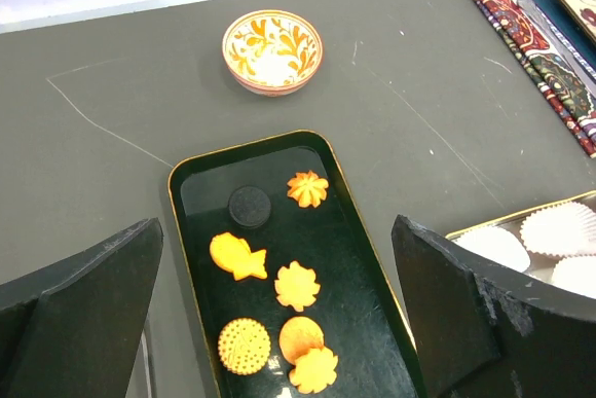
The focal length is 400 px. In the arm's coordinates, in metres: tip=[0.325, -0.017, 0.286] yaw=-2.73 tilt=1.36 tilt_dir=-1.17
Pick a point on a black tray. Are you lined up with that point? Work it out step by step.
Black tray: at (377, 387)
Going straight down, the gripper lands at: (266, 325)
Error right in the image ≈ 0.103 m
Error up in the image ≈ -0.052 m
Image right, in the arm's axes = (cos(yaw), sin(yaw)) = (cos(-2.73), sin(-2.73)) = (-0.916, -0.400)
Image up, in the arm's axes = (-sin(yaw), cos(yaw)) = (0.400, -0.916)
Move = error right · image right + error up · image up = 0.103 · (-0.916, -0.400) + (-0.052) · (0.400, -0.916) = (-0.115, 0.006) m
New position = tip + move = (0.325, -0.017) + (-0.115, 0.006) = (0.210, -0.011) m
Length of the move = √((-0.115)² + 0.006²) = 0.115 m
Lined up (within 0.02 m)? 0.115 ≥ 0.02, so no
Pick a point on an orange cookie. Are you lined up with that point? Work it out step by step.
Orange cookie: at (302, 334)
Going straight down, the gripper lands at: (266, 325)
Error right in the image ≈ 0.033 m
Error up in the image ≈ -0.009 m
Image right, in the arm's axes = (cos(yaw), sin(yaw)) = (cos(-2.73), sin(-2.73)) = (-0.916, -0.400)
Image up, in the arm's axes = (-sin(yaw), cos(yaw)) = (0.400, -0.916)
Move = error right · image right + error up · image up = 0.033 · (-0.916, -0.400) + (-0.009) · (0.400, -0.916) = (-0.034, -0.005) m
New position = tip + move = (0.325, -0.017) + (-0.034, -0.005) = (0.291, -0.022) m
Length of the move = √((-0.034)² + (-0.005)²) = 0.034 m
Lined up (within 0.02 m)? 0.034 ≥ 0.02, so no
